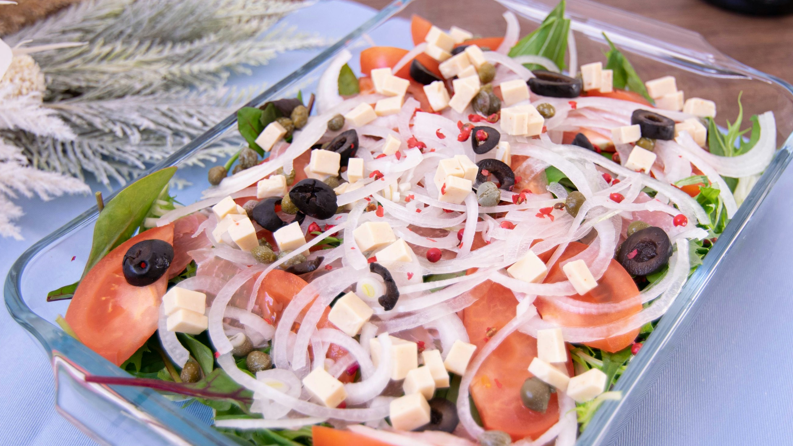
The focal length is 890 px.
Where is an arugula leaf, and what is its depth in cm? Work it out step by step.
Location: (127, 213)
Endpoints: (81, 274), (168, 166)
Apparent size = √((168 − 81)² + (274 − 166)²) = 139 px
Actual size ≈ 5.6 cm
Depth = focal length × actual size ÷ apparent size = 890 × 5.6 ÷ 139 = 35.9 cm
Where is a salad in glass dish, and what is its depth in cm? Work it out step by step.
Location: (421, 270)
Endpoints: (113, 380), (770, 136)
Apparent size = √((770 − 113)² + (380 − 136)²) = 701 px
Actual size ≈ 27.3 cm
Depth = focal length × actual size ÷ apparent size = 890 × 27.3 ÷ 701 = 34.7 cm
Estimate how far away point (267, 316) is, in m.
0.340
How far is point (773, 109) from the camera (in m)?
0.426
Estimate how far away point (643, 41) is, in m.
0.462
